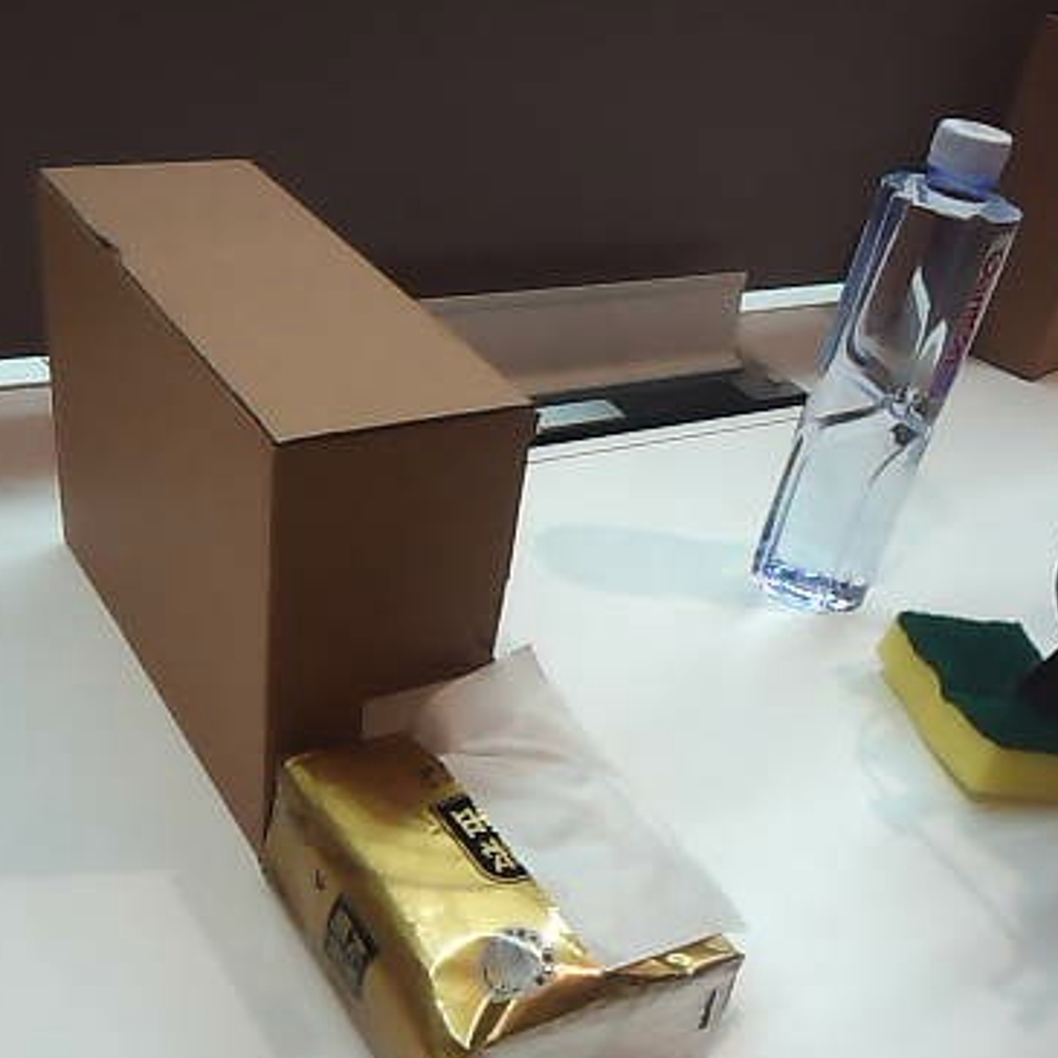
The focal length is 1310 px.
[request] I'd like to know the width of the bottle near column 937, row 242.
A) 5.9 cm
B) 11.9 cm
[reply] A) 5.9 cm
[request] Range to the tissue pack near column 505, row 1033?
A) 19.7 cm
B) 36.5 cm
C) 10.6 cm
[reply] B) 36.5 cm
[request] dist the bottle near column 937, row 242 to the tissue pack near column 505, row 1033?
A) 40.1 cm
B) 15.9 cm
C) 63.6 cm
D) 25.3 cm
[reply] A) 40.1 cm
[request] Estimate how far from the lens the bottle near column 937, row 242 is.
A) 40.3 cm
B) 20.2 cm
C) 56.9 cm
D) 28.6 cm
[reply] C) 56.9 cm
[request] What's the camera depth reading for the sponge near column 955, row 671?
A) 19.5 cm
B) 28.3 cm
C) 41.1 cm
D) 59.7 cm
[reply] D) 59.7 cm
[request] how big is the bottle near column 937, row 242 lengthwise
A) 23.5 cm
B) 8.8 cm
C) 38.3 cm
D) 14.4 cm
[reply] A) 23.5 cm
